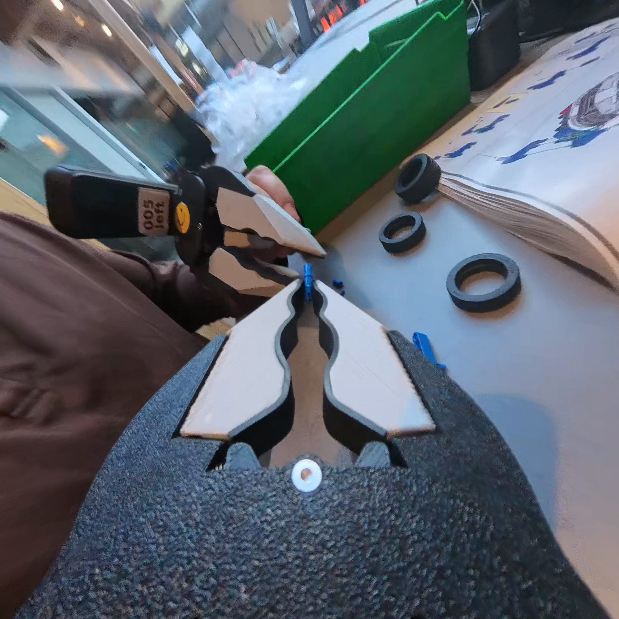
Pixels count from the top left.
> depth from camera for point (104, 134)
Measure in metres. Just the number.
3.92
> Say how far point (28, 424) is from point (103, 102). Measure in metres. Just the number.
6.76
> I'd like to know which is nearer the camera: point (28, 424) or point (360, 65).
point (28, 424)
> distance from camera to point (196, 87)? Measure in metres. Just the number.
4.40
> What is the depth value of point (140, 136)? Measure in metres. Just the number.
4.84
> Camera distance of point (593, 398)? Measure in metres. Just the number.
0.13
